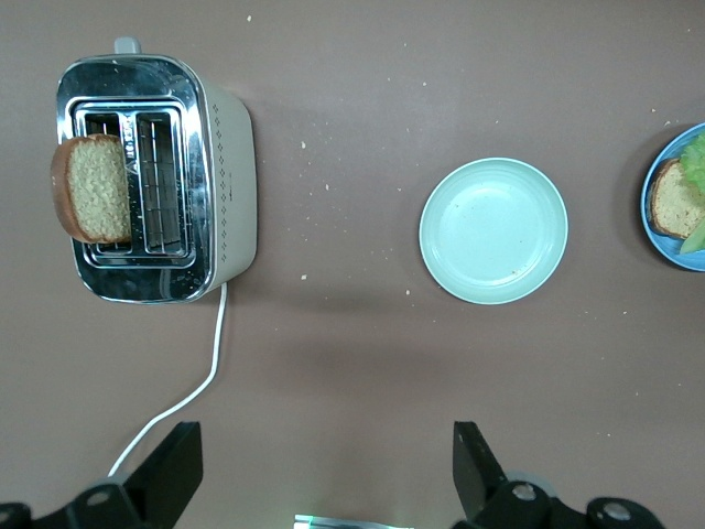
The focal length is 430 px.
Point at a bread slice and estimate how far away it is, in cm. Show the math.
Position in the image: (89, 179)
Endpoints: (85, 136), (95, 243)
Apparent size = √((95 - 85)² + (243 - 136)²) = 107 px
Physical size ≈ 10.1 cm
Depth = focal length · physical size / apparent size = 430 · 10.1 / 107 = 40.6 cm
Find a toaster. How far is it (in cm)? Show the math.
Position in the image: (182, 129)
Endpoints: (148, 54), (169, 302)
Apparent size = √((169 - 148)² + (302 - 54)²) = 249 px
Physical size ≈ 24.5 cm
Depth = focal length · physical size / apparent size = 430 · 24.5 / 249 = 42.3 cm
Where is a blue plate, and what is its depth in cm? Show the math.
Position in the image: (492, 231)
Endpoints: (420, 230), (567, 230)
Apparent size = 567 - 420 = 147 px
Physical size ≈ 19.8 cm
Depth = focal length · physical size / apparent size = 430 · 19.8 / 147 = 57.9 cm
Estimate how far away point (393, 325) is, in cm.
62.9
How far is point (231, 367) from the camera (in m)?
0.653
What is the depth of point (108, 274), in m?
0.444
